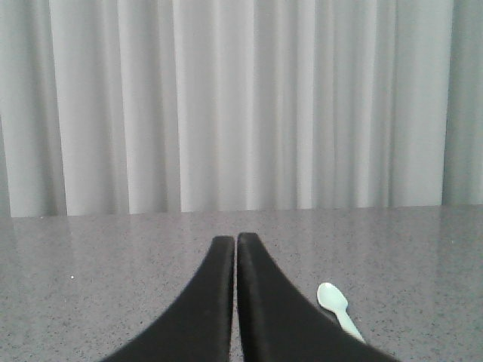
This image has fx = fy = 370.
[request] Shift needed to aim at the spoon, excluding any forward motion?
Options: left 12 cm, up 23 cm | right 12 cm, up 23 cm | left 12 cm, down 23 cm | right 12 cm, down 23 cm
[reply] right 12 cm, down 23 cm
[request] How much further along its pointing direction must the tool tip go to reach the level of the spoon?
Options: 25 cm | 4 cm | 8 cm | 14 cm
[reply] 25 cm
